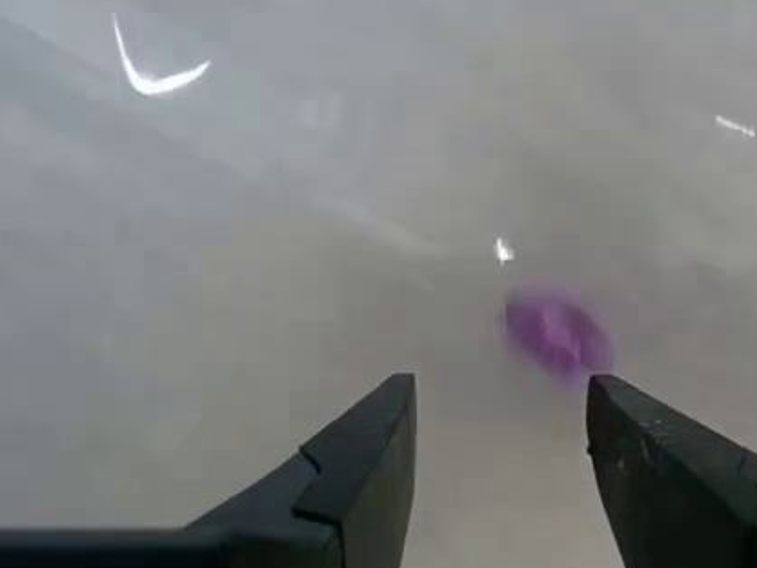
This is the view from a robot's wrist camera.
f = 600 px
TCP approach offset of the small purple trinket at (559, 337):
1.4 centimetres
